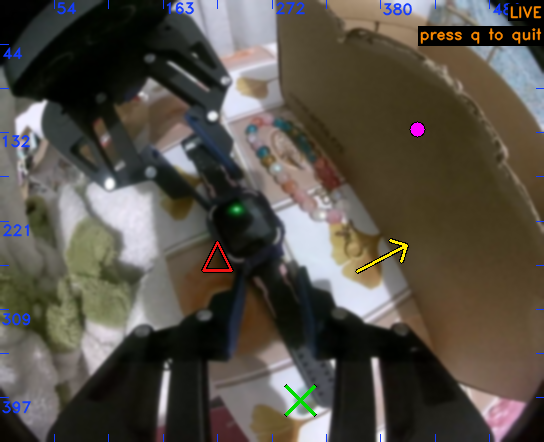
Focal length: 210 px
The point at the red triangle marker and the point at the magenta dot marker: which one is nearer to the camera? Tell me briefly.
The point at the magenta dot marker is closest.
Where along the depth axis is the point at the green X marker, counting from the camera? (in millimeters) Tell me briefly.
The camera is 114 mm from the point at the green X marker.
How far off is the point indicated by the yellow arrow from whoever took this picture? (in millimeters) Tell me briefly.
Close to 126 mm.
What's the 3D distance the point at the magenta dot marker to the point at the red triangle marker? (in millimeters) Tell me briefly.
Looks like 151 mm.
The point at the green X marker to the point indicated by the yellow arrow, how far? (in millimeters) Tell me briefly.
Around 139 mm.
